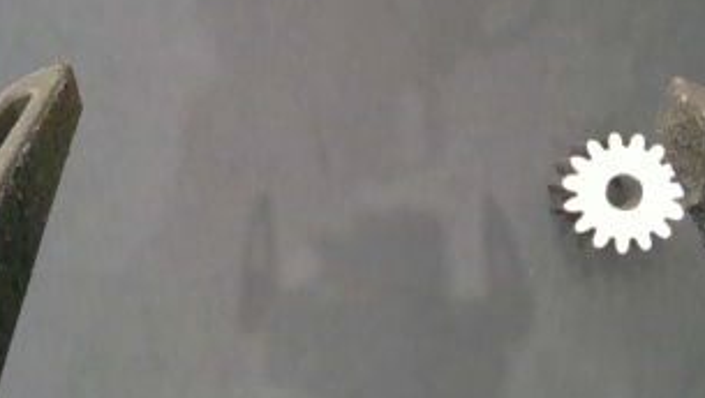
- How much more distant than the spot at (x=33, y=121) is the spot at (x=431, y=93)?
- About 259 millimeters.
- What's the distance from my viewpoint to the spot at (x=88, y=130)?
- About 367 millimeters.
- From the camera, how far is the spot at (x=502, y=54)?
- About 359 millimeters.
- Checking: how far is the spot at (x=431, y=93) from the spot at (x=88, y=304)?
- About 196 millimeters.
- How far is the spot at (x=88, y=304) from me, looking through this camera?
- About 368 millimeters.
